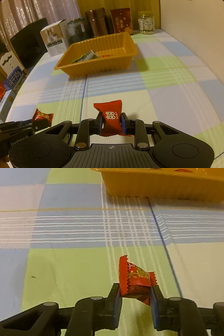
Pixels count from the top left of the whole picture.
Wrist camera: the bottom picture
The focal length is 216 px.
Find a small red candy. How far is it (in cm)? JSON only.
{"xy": [136, 278], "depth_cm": 15.2}
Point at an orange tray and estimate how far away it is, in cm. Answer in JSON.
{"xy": [200, 190], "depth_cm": 34.3}
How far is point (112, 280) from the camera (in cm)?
23.9
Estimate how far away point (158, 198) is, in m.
0.36
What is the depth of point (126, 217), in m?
0.32
